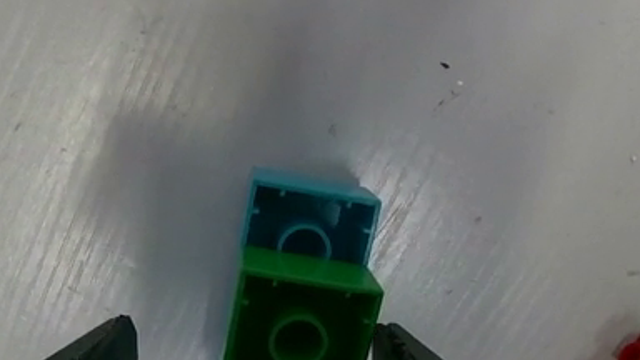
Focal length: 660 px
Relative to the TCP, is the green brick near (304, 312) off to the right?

Yes.

